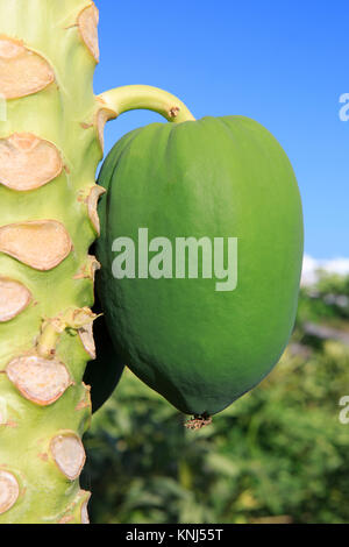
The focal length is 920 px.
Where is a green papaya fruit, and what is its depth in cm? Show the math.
Position in the image: (199, 256)
Edges: (201, 119), (201, 417)
Apparent span = 417 − 119 = 298 px
Physical span ≈ 16.1 cm
Distance from the camera = focal length × physical span / apparent span = 920 × 16.1 / 298 = 49.7 cm
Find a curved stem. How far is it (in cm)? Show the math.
Position in the image: (145, 101)
Edges: (98, 96), (191, 113)
Apparent span = √((191 − 98)² + (113 − 96)²) = 95 px
Physical span ≈ 5.6 cm
Distance from the camera = focal length × physical span / apparent span = 920 × 5.6 / 95 = 54.2 cm
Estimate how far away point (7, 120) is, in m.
0.475
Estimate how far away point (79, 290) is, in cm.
49.2
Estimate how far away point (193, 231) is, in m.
0.485
